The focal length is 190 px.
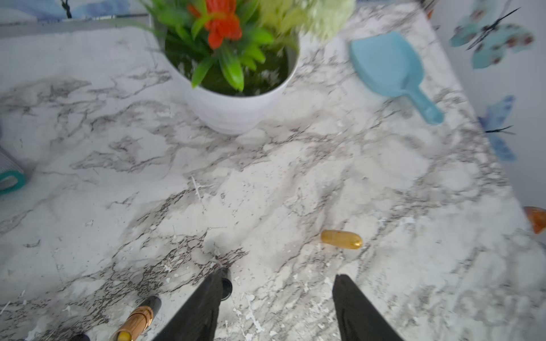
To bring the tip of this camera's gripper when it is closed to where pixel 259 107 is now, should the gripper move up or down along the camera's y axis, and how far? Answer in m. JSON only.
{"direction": "up", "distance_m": 0.109}

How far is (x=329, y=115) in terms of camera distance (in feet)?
1.041

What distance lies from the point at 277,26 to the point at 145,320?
0.836 ft

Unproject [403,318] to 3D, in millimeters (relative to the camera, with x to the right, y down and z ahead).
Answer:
(189, 199, 281)

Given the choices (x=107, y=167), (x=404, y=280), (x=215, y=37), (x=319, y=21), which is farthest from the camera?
(x=404, y=280)

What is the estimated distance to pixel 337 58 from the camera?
347 millimetres

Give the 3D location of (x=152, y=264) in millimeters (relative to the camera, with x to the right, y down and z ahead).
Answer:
(-138, 96, 214)

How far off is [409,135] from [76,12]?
545mm

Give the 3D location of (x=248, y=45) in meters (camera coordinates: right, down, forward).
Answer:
(-0.019, -0.083, 0.132)

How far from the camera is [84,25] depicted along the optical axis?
256mm

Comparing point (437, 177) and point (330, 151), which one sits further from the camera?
point (437, 177)

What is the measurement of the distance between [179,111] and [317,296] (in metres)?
0.295

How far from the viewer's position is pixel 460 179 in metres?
0.370

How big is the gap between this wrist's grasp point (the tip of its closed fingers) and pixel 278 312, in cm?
18.1

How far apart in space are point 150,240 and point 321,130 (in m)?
0.271

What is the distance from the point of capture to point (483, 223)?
363mm

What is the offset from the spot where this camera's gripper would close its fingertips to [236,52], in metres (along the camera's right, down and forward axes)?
(-0.027, -0.128, 0.035)

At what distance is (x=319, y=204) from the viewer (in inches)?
11.06

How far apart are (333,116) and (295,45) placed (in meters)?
0.181

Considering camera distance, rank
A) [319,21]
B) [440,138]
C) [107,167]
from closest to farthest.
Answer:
[319,21], [107,167], [440,138]

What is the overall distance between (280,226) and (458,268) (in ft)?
1.059

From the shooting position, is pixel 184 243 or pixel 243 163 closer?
pixel 184 243

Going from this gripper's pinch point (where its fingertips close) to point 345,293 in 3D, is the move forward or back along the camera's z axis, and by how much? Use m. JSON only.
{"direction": "back", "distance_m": 0.020}

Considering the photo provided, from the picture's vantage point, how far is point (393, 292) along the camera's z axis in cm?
28.5

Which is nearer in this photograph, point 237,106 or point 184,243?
point 237,106

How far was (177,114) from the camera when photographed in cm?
25.5

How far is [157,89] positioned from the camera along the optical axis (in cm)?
25.5
